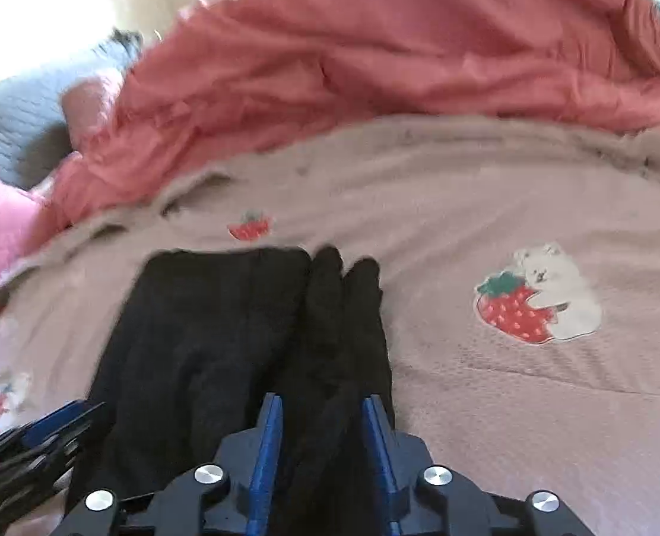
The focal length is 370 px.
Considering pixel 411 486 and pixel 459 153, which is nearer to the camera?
pixel 411 486

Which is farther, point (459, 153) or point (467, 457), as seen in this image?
point (459, 153)

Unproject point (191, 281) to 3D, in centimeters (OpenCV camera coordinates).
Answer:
(-10.5, 0.9, 26.3)

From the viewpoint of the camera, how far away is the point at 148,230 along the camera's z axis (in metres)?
0.503

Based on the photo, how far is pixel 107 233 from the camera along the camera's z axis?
53.6 cm

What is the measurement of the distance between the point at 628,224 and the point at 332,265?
0.273 metres

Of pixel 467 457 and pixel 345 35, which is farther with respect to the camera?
pixel 345 35

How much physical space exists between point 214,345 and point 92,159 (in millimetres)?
614

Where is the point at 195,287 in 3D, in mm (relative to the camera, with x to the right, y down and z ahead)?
(-99, 13, 255)

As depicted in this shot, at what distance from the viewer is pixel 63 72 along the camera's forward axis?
102.5 centimetres

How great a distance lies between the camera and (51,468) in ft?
0.388

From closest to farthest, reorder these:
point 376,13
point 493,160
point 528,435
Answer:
point 528,435, point 493,160, point 376,13

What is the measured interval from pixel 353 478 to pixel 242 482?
8.6 centimetres

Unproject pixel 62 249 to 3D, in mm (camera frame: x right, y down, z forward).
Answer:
(-469, -50, 517)

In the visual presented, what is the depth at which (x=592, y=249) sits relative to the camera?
239 millimetres

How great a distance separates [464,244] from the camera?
0.951 ft

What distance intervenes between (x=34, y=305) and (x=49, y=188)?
0.470 meters

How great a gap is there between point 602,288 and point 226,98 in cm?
54.7

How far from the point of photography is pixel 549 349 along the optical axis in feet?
0.624

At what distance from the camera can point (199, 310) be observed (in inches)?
9.06

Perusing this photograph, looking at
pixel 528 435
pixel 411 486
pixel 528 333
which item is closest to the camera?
pixel 411 486

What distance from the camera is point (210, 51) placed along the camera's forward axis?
488mm

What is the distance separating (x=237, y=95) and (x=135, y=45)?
154.0 cm
